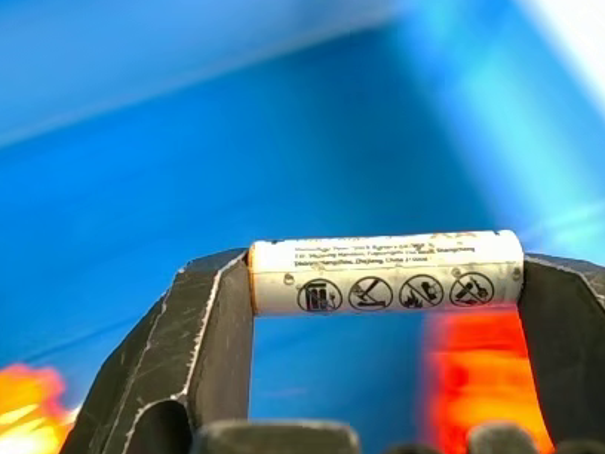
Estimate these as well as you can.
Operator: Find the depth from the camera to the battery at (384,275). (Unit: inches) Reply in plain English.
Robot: 3.9 inches from the camera.
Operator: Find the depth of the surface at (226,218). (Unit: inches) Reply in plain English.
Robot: 8.4 inches from the camera.
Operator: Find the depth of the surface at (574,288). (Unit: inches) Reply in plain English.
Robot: 3.1 inches from the camera.
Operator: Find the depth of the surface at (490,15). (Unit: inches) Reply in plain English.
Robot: 8.5 inches from the camera.
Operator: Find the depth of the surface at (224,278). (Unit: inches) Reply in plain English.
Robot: 3.3 inches from the camera.
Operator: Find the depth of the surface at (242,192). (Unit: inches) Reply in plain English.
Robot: 8.6 inches from the camera.
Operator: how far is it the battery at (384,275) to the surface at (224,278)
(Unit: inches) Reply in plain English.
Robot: I'd say 1.1 inches.
